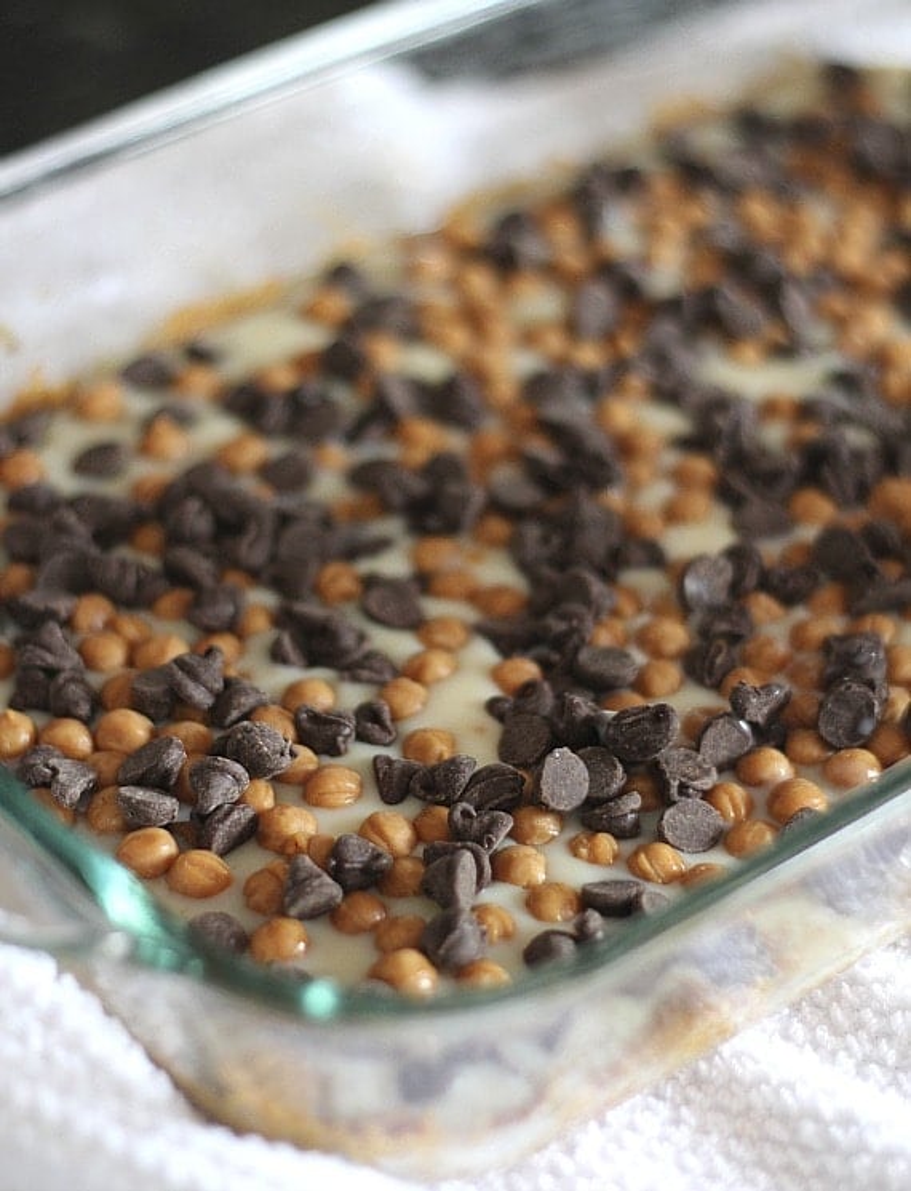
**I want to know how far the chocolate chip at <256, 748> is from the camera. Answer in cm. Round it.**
36 centimetres

